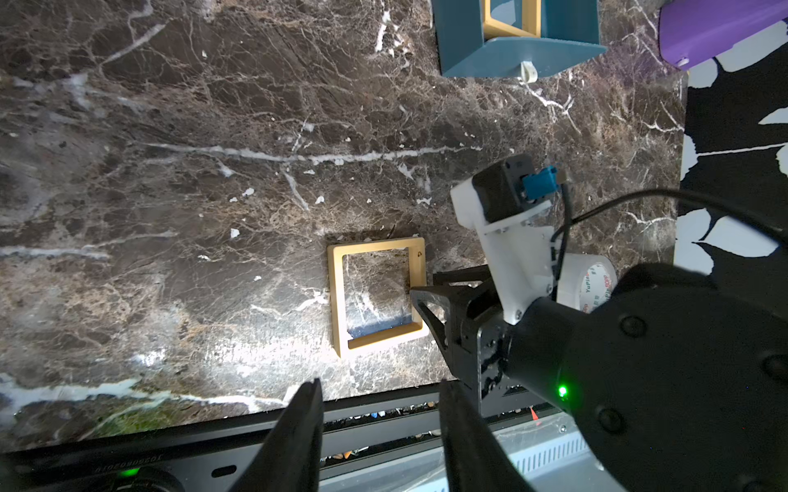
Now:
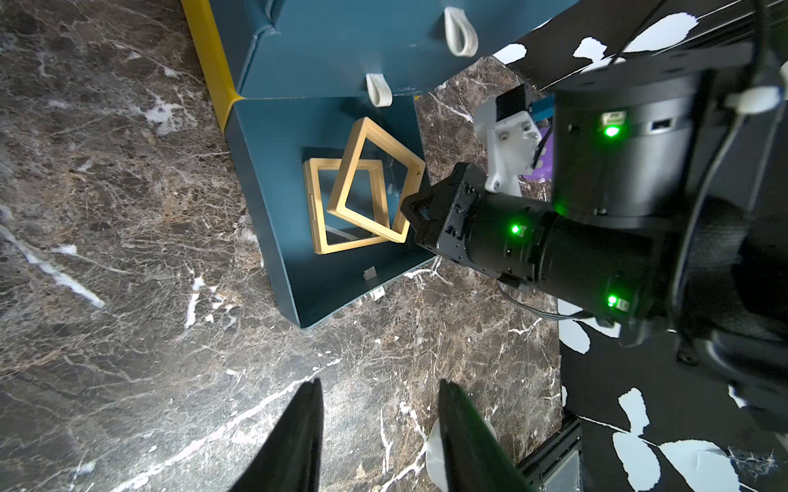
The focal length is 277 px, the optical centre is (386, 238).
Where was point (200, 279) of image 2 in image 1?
[387, 14]
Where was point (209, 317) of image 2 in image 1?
[391, 52]
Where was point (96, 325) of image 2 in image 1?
[321, 15]
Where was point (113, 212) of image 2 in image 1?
out of view
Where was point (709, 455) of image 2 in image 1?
out of view
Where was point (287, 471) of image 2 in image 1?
on the gripper
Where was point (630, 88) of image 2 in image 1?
moved
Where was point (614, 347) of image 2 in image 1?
[748, 268]
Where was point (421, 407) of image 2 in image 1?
hidden
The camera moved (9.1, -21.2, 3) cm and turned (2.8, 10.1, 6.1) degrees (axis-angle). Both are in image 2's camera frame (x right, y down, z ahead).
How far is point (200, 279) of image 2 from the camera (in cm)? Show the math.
Same point in image 1: (387, 14)
Lens distortion: small, but non-square pixels can throw off triangulation
Estimated depth ≈ 23.1 cm
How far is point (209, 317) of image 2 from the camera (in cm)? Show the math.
Same point in image 1: (391, 52)
Lens distortion: small, but non-square pixels can throw off triangulation
Estimated depth ≈ 23.3 cm
